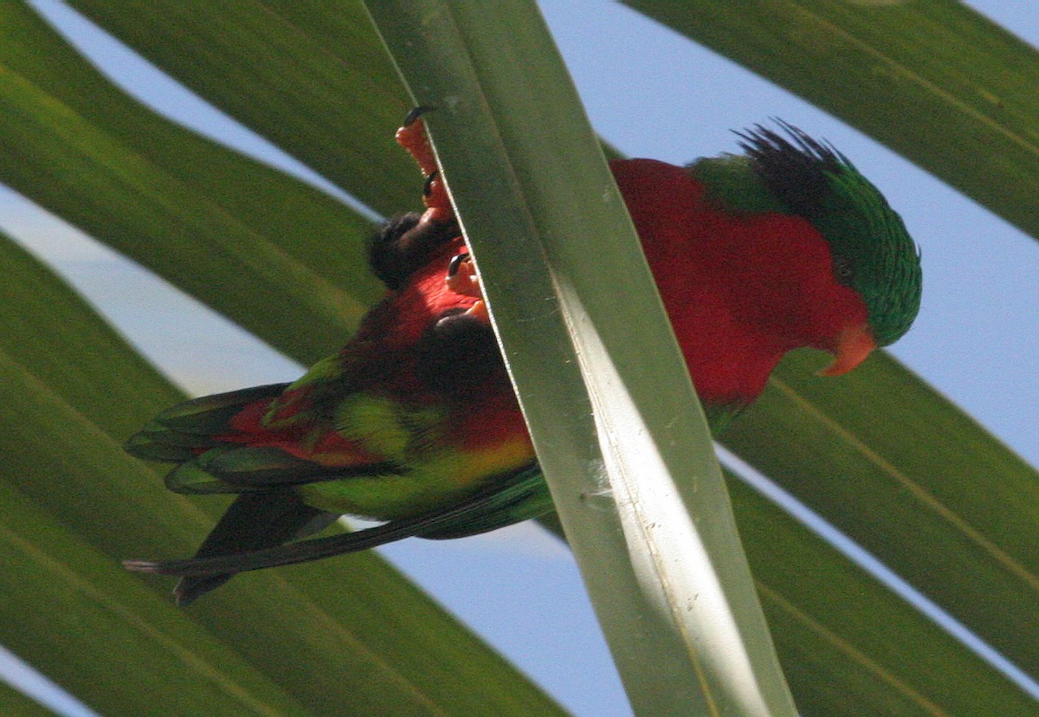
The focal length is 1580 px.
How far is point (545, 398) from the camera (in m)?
0.210
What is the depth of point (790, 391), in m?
0.368
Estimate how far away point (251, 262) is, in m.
0.350
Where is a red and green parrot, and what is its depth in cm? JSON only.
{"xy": [456, 390], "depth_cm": 33.1}
